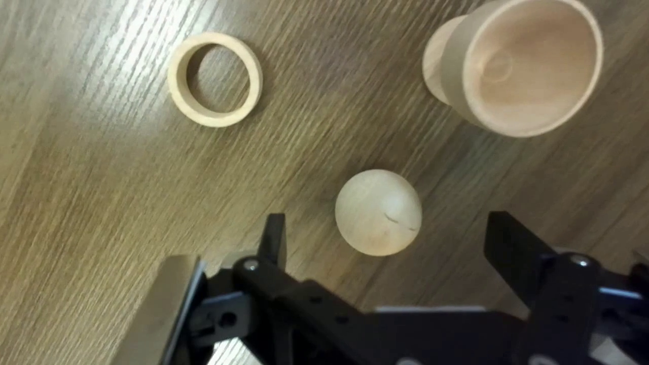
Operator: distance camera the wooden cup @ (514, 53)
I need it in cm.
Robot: Roughly 13.4 centimetres from the viewpoint.
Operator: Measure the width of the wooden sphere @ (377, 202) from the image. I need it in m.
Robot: Looks like 0.041 metres.
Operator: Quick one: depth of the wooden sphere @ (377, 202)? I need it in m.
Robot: The camera is 0.167 metres from the wooden sphere @ (377, 202).
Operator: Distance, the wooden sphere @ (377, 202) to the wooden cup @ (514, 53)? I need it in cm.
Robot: roughly 7.8 centimetres
